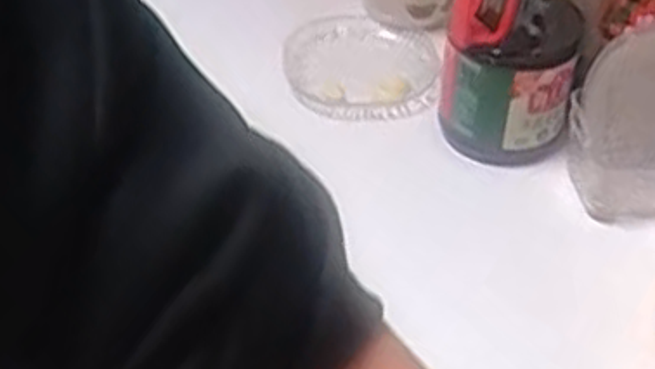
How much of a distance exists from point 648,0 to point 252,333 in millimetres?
557

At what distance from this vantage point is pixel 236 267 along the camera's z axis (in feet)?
0.912

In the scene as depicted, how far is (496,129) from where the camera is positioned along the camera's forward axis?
788mm

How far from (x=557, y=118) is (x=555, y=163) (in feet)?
0.133

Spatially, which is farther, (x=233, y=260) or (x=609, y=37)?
(x=609, y=37)

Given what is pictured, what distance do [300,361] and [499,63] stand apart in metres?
0.500

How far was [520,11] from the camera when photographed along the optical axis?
2.380 feet

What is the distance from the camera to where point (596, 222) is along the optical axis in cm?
76.1

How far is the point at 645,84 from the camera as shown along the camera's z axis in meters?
0.752

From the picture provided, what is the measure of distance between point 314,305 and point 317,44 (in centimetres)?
66.6

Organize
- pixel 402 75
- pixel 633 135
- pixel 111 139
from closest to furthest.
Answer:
pixel 111 139
pixel 633 135
pixel 402 75

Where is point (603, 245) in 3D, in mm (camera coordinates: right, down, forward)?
(209, 46, 761)

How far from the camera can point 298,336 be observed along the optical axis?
0.299 m

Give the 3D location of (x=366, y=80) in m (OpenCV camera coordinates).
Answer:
(0.035, -0.092, 0.895)

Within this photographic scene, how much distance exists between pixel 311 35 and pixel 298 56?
22 mm

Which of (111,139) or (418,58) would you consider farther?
(418,58)

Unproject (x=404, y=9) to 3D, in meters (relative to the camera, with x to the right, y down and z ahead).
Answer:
(0.072, -0.163, 0.942)

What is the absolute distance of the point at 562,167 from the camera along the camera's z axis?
0.774 meters

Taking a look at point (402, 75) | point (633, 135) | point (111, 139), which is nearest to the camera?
point (111, 139)

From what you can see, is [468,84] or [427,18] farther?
[427,18]

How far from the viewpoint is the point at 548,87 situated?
75.5 centimetres

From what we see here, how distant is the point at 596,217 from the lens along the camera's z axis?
75.9cm

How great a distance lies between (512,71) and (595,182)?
104 millimetres
